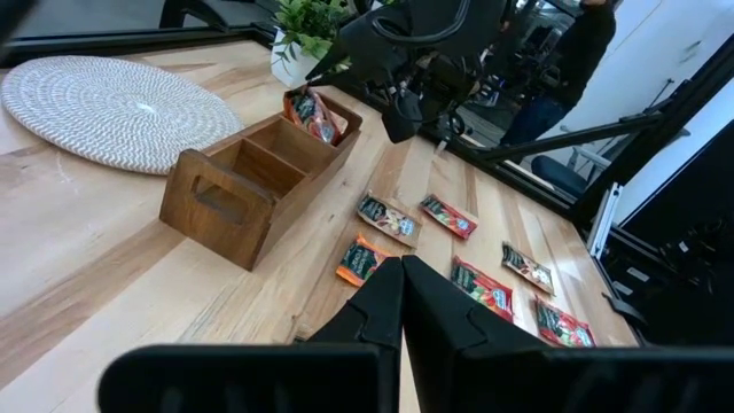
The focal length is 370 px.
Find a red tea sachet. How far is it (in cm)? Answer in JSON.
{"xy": [485, 290], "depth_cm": 39.4}
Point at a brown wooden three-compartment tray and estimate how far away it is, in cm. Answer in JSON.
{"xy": [243, 185], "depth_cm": 24.2}
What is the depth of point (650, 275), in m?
0.758
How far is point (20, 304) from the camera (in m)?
0.188
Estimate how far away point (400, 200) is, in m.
0.477
